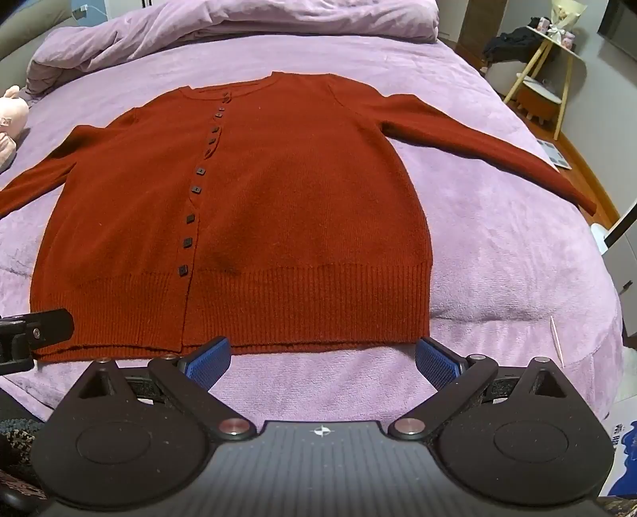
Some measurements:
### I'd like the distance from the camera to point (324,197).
The estimated depth of point (324,197) from the camera is 11.3in.

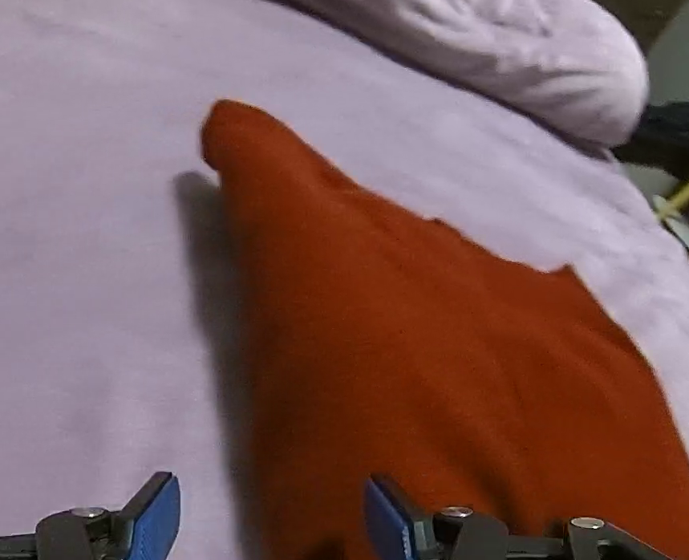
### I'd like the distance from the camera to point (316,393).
The estimated depth of point (316,393) from the camera is 8.1in.

